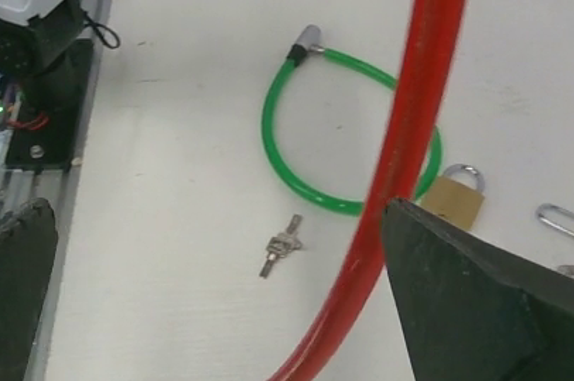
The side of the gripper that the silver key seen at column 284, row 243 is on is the right.
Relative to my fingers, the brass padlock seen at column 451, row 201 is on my right.
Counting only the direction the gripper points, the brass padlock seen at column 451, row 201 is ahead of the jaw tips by 20.2 cm.
